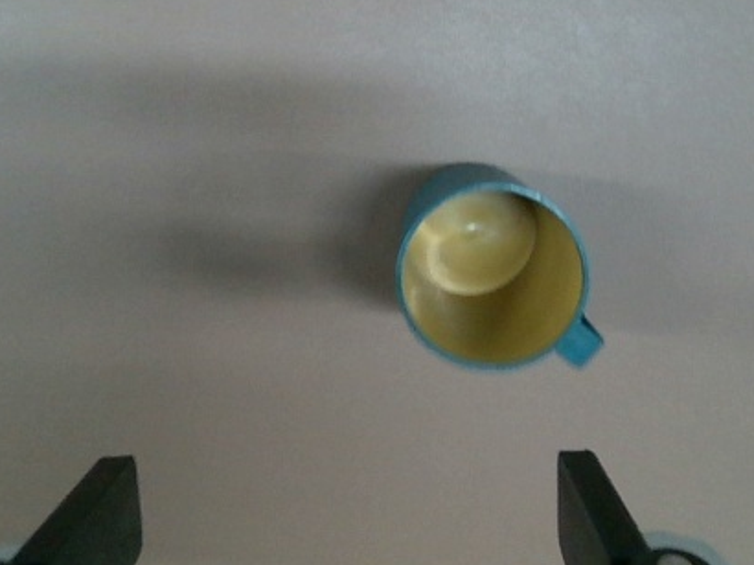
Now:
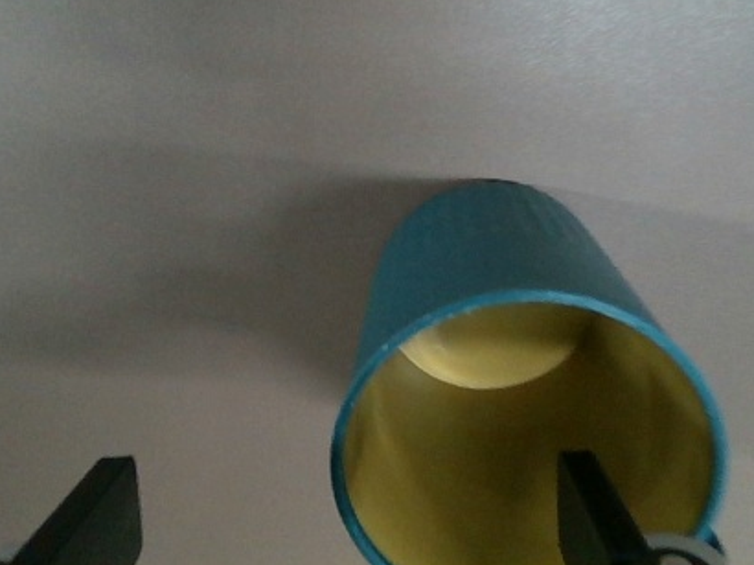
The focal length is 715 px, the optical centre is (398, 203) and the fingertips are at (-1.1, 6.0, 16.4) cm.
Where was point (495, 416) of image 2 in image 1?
[482, 301]
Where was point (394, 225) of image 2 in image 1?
[411, 192]
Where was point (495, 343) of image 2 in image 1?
[476, 262]
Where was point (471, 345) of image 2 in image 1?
[462, 264]
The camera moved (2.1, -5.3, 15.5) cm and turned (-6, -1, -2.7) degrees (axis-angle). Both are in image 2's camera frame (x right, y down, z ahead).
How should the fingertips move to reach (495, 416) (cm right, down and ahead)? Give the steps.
Same point in image 1: (482, 301)
Lens distortion: small
Corrected for the turn = (482, 301) rotated by (6, 1, 2.7) degrees = (491, 230)
Shift in y = 230 - 416 = -186 px
Pixels from centre = 230 - 203 = 27 px
Depth = (focal length * move down - pixels from centre * move ahead) / shift = (715 * (-5.3) - 27 * 15.5) / (-186) = (-3789.5 - 418.5) / (-186) = -4208 / (-186) = 22.6 cm
Right of the camera = (x - centre x) * depth / focal length = (495 - 398) * 22.6 / 715 = 3.1 cm
Down from the camera = (y - centre y) * depth / focal length = (416 - 203) * 22.6 / 715 = 6.7 cm
From the fingertips = (right, down, depth) - fingertips = (3.1, 6.7, 22.6) - (-1.1, 6.0, 16.4) = (4.2, 0.7, 6.2) cm
Would closing now pinch that exact spot? no
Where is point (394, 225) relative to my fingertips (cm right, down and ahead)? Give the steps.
Same point in image 1: (411, 192)
Lens distortion: small
Corrected for the turn = (411, 192) rotated by (6, 1, 2.7) degrees = (426, 118)
Shift in y = 118 - 225 = -107 px
Pixels from centre = 118 - 203 = -85 px
Depth = (focal length * move down - pixels from centre * move ahead) / shift = (715 * (-5.3) - (-85) * 15.5) / (-107) = (-3789.5 - (-1317.5)) / (-107) = -2472 / (-107) = 23.1 cm
Right of the camera = (x - centre x) * depth / focal length = (394 - 398) * 23.1 / 715 = -0.1 cm
Down from the camera = (y - centre y) * depth / focal length = (225 - 203) * 23.1 / 715 = 0.7 cm
From the fingertips = (right, down, depth) - fingertips = (-0.1, 0.7, 23.1) - (-1.1, 6.0, 16.4) = (1.0, -5.3, 6.7) cm
Would closing now pinch that exact spot? no
